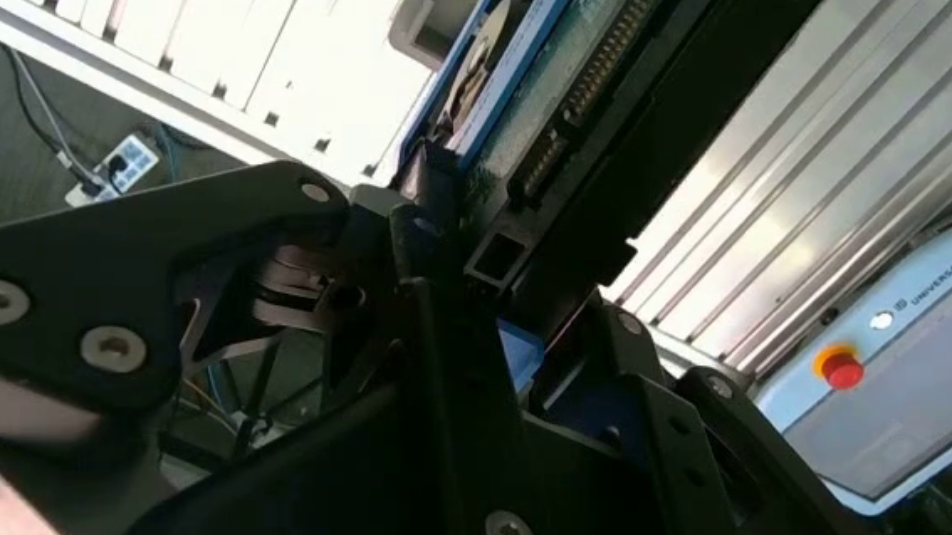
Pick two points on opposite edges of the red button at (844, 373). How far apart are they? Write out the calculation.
True span ≈ 3.2 cm
Opposite edges: (829, 355), (855, 386)
Span in pixels = √((855 - 829)² + (386 - 355)²) = 40 px
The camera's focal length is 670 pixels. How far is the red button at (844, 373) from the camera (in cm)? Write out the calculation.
Depth = focal length × true span / span in pixels = 670 × 3.2 / 40 = 53.6 cm
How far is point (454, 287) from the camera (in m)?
0.104
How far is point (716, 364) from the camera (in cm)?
60.3
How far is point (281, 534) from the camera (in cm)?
6.4
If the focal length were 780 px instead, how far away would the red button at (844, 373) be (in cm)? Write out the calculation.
Depth = focal length × true span / span in pixels = 780 × 3.2 / 40 = 62.4 cm
